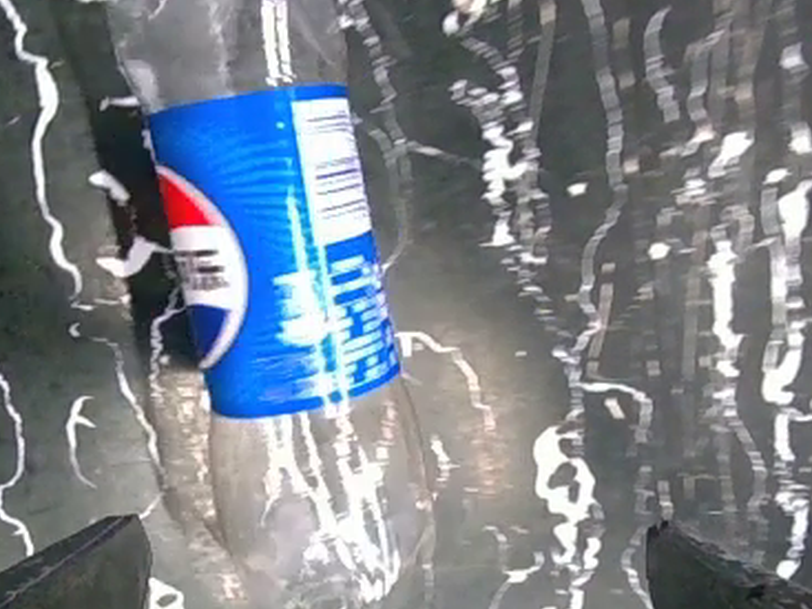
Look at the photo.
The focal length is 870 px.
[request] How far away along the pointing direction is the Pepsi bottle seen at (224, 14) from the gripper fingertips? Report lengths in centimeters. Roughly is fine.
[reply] 16 centimeters.
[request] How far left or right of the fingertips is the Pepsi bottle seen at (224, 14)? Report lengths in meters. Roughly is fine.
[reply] Left 0.05 meters.
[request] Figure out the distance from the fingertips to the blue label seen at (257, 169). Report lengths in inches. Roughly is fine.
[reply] 4 inches.
